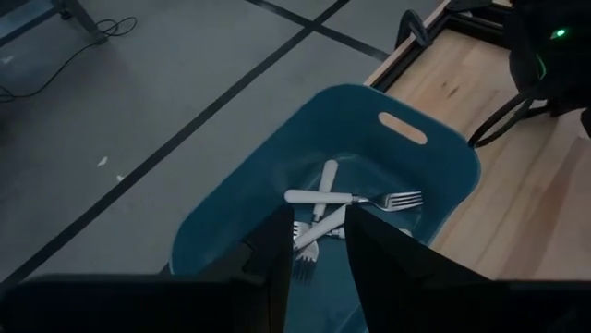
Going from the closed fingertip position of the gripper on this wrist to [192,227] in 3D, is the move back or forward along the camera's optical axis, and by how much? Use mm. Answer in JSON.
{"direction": "forward", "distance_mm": 159}

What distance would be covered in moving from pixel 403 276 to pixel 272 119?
1545mm

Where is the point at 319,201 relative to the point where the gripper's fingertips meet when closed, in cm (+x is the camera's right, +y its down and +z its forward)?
(1.7, 2.1, 27.3)

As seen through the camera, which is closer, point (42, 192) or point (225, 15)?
point (42, 192)

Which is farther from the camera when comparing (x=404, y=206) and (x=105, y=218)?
(x=105, y=218)

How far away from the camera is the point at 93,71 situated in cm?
200.0

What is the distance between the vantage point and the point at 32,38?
7.491 ft

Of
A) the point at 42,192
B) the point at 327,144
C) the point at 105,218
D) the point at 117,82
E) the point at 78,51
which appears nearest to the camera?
the point at 327,144

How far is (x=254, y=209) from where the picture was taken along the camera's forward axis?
0.341 meters

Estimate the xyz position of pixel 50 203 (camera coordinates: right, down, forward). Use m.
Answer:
(-1.242, 0.167, 1.485)

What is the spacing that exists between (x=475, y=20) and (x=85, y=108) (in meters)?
2.077

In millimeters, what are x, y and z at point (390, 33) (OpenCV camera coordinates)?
(562, -825, 1805)

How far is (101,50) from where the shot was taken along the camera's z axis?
211.9 cm

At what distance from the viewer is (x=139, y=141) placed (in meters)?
1.626

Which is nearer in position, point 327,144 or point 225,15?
point 327,144

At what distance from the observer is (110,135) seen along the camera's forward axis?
1.678 m

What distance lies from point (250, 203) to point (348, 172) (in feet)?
0.488

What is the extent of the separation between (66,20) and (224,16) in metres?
1.354

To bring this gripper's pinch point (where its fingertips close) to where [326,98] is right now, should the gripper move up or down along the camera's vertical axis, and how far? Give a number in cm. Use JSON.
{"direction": "up", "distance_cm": 10.1}

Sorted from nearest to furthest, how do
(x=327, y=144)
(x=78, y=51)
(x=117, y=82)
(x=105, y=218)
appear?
(x=327, y=144), (x=105, y=218), (x=117, y=82), (x=78, y=51)

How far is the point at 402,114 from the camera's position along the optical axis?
1.059ft

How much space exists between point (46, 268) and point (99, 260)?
247 mm

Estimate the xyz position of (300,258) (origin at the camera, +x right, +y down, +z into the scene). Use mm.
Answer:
(4, 106, 357)

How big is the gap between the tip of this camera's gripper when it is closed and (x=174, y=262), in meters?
0.188

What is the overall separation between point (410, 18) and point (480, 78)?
0.500 feet

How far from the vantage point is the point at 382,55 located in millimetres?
1728

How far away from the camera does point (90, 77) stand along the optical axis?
1974 millimetres
